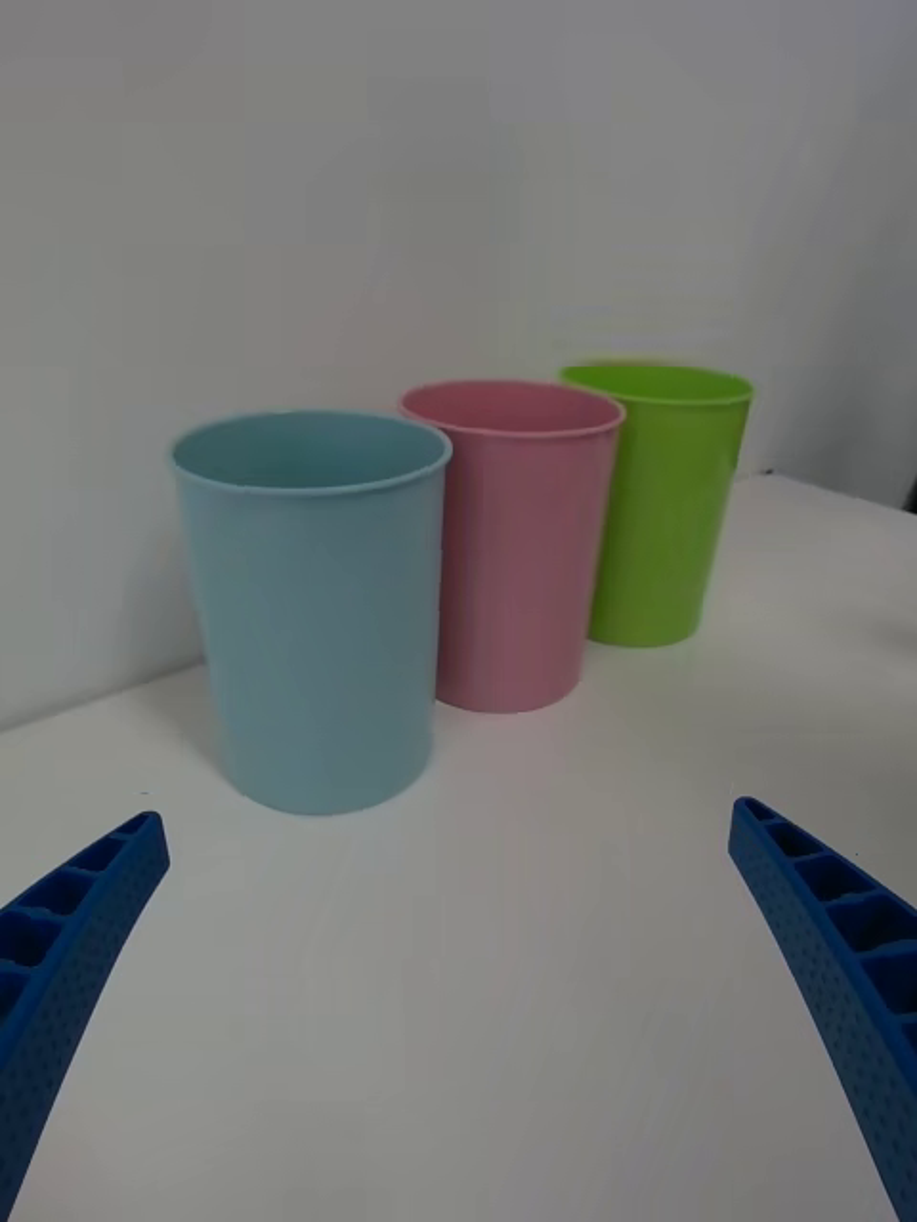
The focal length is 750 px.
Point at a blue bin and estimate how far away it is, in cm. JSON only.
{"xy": [316, 611], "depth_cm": 40.8}
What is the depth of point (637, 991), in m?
0.38
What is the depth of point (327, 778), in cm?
46.8
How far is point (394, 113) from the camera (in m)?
0.54
